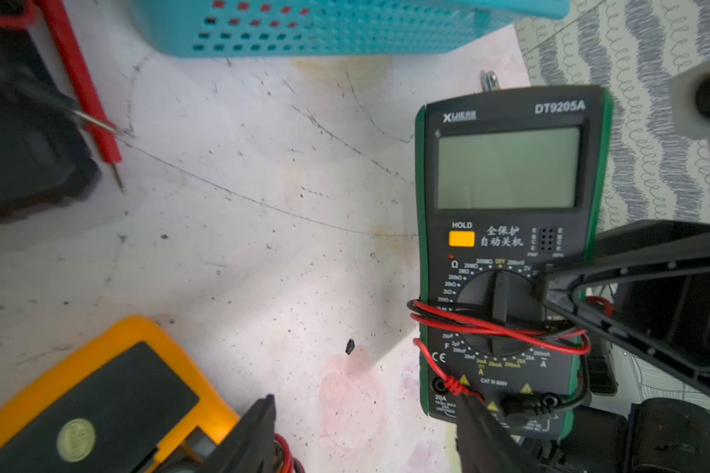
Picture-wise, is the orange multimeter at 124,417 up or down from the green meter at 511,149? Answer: down
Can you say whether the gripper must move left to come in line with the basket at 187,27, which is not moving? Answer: yes
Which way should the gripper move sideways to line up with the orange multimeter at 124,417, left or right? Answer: left
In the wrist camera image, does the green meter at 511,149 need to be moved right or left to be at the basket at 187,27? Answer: left
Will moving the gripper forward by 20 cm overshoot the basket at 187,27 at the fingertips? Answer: yes
